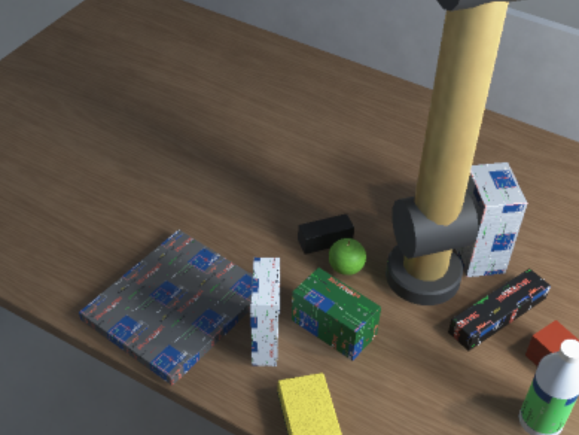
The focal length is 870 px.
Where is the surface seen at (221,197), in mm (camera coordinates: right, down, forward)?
(-126, -37, 1599)

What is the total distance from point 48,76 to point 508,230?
3.336 ft

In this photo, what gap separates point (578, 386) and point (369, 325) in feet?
1.040

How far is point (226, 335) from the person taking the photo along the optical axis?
54.31 inches

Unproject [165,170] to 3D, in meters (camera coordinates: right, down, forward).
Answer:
(-0.234, -0.088, 1.645)

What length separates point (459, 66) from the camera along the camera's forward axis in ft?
3.709

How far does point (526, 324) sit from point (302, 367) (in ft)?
1.230

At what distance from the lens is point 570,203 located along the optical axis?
1.610 meters

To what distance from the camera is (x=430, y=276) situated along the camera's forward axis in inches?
55.77

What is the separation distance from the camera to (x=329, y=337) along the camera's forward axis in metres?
1.356

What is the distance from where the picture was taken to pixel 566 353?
45.34 inches

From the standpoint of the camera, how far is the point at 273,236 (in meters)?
1.534

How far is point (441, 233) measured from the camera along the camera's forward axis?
133.2cm

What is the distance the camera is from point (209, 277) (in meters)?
1.436

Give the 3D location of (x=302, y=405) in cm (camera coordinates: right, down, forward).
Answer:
(1.9, 27.4, 125.6)

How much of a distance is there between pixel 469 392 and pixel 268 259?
0.367 m

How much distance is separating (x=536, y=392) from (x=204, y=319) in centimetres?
51.4
